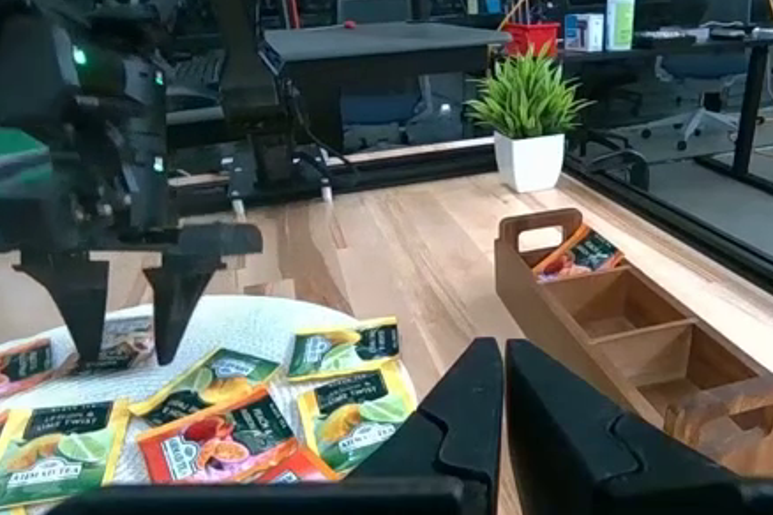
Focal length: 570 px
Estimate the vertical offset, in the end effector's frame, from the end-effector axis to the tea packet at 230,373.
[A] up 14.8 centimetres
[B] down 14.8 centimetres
B
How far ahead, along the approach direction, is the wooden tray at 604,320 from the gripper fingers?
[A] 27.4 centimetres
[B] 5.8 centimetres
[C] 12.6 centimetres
A
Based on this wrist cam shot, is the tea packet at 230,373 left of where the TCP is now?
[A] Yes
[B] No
A
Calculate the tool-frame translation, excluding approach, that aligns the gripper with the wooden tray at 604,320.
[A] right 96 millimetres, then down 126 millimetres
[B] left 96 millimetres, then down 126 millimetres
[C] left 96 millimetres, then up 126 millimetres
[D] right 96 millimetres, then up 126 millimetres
A
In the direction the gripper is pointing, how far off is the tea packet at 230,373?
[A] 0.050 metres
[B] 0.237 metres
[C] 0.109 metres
B
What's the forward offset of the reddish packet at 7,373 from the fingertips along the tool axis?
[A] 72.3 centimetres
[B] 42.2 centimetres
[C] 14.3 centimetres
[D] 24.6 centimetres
D
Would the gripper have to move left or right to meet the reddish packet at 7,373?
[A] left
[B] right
A
